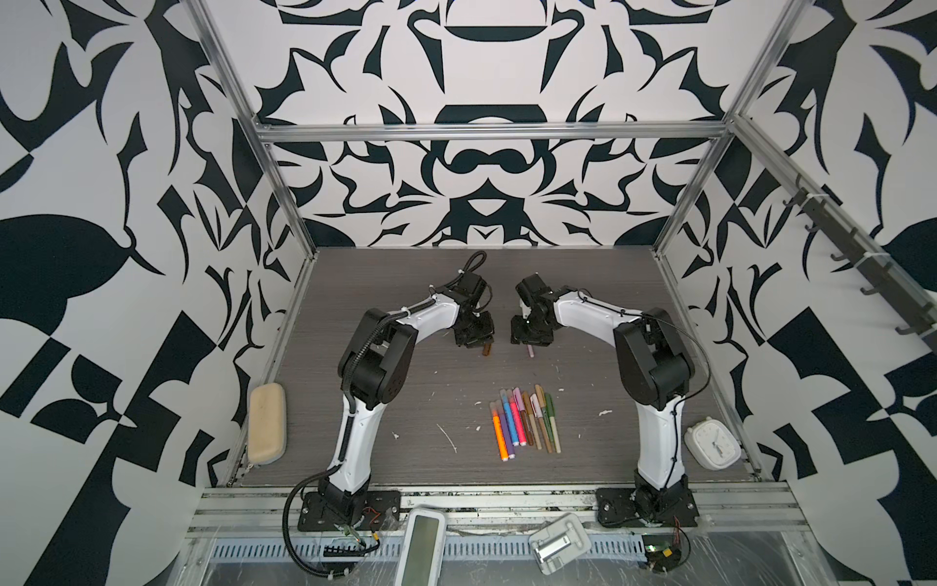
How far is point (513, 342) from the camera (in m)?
0.921
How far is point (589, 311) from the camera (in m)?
0.659
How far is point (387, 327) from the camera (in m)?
0.608
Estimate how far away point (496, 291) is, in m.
0.884
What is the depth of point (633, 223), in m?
1.208
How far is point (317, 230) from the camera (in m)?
1.217
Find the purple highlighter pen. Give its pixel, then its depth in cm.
(507, 435), 84.0 cm
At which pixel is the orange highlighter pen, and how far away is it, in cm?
(499, 435), 84.1 cm
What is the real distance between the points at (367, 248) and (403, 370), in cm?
76.4
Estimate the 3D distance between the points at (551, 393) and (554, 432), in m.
0.097
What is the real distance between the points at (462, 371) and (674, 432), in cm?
49.5
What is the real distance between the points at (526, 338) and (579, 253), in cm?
47.2
